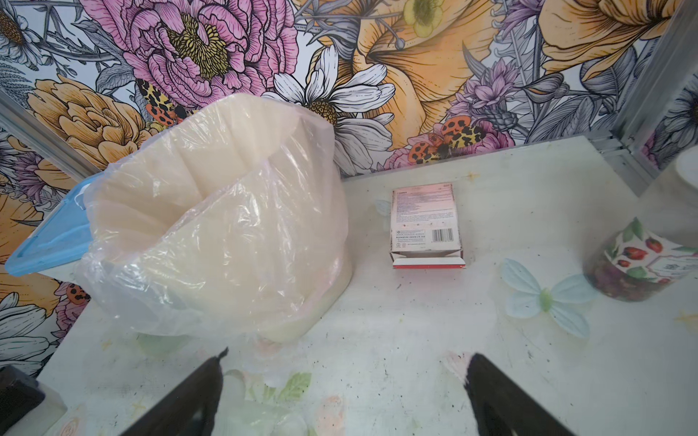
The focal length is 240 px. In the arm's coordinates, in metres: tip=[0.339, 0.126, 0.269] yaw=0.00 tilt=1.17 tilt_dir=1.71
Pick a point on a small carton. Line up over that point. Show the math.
Small carton: pixel (425, 237)
Where the gripper would land: (408, 416)
Gap right in the picture ≈ 0.060 m
Gap up in the picture ≈ 0.203 m
Picture right, in the arm's axes = (cos(yaw), sin(yaw)) = (cos(0.00), sin(0.00)) = (1.000, 0.000)
Picture up, in the arm's axes = (-sin(yaw), cos(yaw)) = (0.000, 1.000)
Move = gap right * picture right + gap up * picture up = 0.060 * (1.000, 0.000) + 0.203 * (0.000, 1.000) = (0.060, 0.203) m
New position = tip + move = (0.339, 0.126) + (0.060, 0.203) = (0.399, 0.329) m
Distance to move = sqrt(0.060^2 + 0.203^2) = 0.212 m
Lined up before the move (within 0.02 m)? 0.212 >= 0.02, so no
